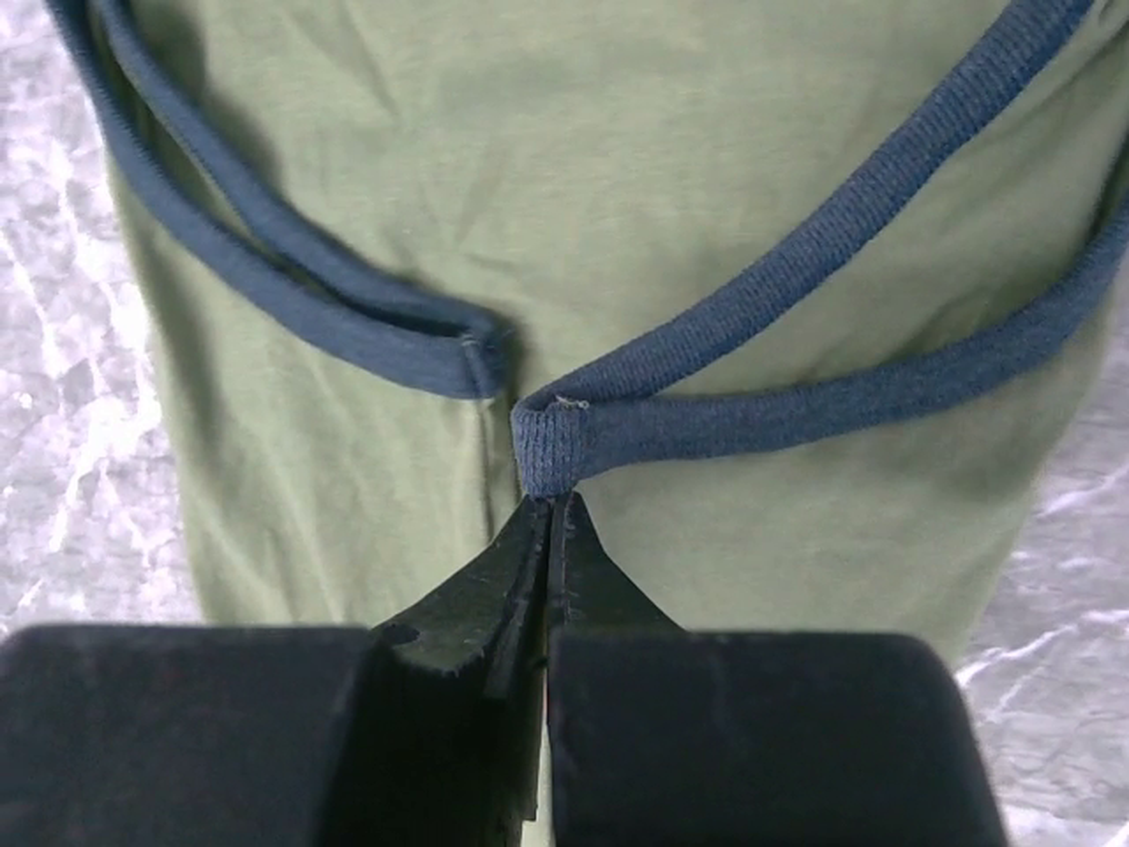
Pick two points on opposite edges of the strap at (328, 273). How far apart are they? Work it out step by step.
Physical size ≈ 14.7 cm
Endpoints: (68, 50), (474, 398)
Size in the image = sqrt((474 - 68)^2 + (398 - 50)^2) = 535 px
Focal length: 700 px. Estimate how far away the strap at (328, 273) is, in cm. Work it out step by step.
Depth = focal length * physical size / size in the image = 700 * 14.7 / 535 = 19.2 cm
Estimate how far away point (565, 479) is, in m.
0.150
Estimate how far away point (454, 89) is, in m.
0.170
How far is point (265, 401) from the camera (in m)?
0.216
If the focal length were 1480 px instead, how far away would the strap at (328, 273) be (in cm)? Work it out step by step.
Depth = focal length * physical size / size in the image = 1480 * 14.7 / 535 = 40.7 cm
